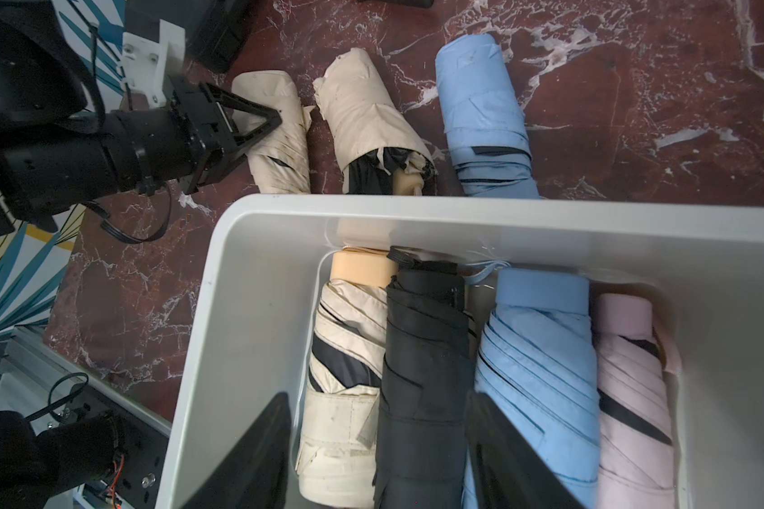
gripper advance to level with the white storage box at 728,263 (millimetres) ... 49
EE-frame delta to the blue umbrella at 484,118 (millimetres; count right and down and forward as positive) ... (86, -55, 205)
L/R of the white storage box w.r.t. gripper ... right
